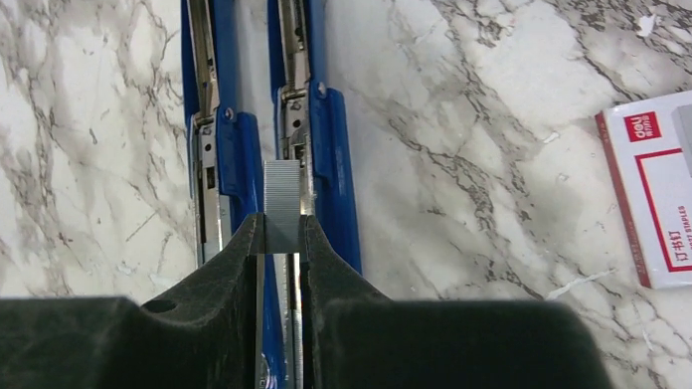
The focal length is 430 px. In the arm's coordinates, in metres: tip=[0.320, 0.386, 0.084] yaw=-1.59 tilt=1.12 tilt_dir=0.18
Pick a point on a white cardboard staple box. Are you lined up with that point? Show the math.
White cardboard staple box: pixel (660, 131)
Going straight down, the gripper lands at: (286, 223)
Error right in the image ≈ 0.126 m
Error up in the image ≈ 0.032 m
Image right, in the arm's axes = (cos(yaw), sin(yaw)) = (cos(-1.59), sin(-1.59)) = (-0.019, -1.000)
Image up, in the arm's axes = (-sin(yaw), cos(yaw)) = (1.000, -0.019)
Move = error right × image right + error up × image up = 0.126 × (-0.019, -1.000) + 0.032 × (1.000, -0.019) = (0.030, -0.127) m
Target = tip + move = (0.320, 0.386) + (0.030, -0.127) = (0.350, 0.259) m
Distance to move = √(0.030² + (-0.127)²) = 0.130 m
Lined up (within 0.02 m)? 0.130 ≥ 0.02, so no
